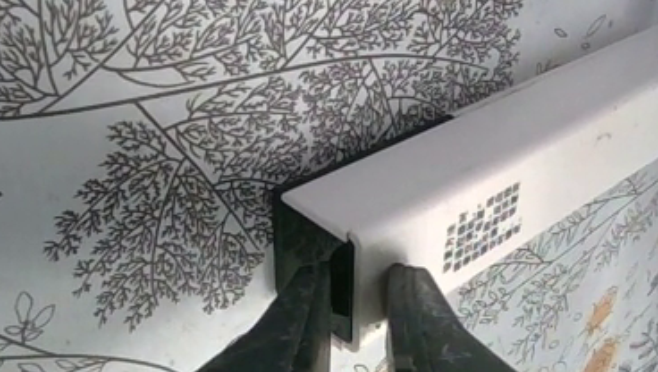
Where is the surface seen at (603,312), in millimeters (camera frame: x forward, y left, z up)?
(308, -113, -52)

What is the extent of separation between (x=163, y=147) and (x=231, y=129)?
0.045 ft

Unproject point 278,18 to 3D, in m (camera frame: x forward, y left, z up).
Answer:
(0.137, 0.009, 0.029)

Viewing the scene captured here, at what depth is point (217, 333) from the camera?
0.159 meters

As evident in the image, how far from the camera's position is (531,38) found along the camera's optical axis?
0.193 m

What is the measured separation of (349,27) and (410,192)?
0.112 ft

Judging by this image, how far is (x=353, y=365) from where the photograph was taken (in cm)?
19.8

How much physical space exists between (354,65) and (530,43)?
0.062 m

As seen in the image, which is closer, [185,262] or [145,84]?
[145,84]

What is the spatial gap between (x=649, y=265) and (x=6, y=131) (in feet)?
0.934

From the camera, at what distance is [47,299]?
129 mm

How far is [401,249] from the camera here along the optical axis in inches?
5.74

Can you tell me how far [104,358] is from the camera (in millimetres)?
141

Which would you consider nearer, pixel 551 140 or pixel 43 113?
pixel 43 113

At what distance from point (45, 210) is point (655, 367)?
358mm

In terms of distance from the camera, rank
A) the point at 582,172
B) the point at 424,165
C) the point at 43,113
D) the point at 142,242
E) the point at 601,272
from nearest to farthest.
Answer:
the point at 43,113 < the point at 142,242 < the point at 424,165 < the point at 582,172 < the point at 601,272

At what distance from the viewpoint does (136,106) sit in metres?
0.125

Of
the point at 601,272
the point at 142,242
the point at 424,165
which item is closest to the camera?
the point at 142,242

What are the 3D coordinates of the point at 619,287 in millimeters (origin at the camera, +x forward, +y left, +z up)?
(310, -120, -42)

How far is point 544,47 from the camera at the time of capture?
19.9 cm

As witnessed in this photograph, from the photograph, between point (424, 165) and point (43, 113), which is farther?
point (424, 165)

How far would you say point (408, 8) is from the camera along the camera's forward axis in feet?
0.519

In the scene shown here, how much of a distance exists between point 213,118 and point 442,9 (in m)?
0.060
